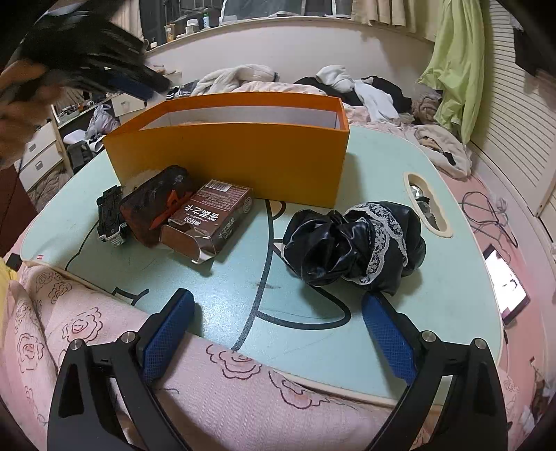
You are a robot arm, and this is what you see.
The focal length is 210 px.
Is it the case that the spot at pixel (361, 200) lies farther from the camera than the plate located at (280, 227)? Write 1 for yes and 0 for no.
Not in frame
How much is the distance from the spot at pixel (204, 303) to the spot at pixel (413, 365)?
10.9 cm
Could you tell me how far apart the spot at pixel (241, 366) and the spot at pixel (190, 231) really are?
8.2 cm
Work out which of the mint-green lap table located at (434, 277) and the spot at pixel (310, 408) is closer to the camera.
The spot at pixel (310, 408)
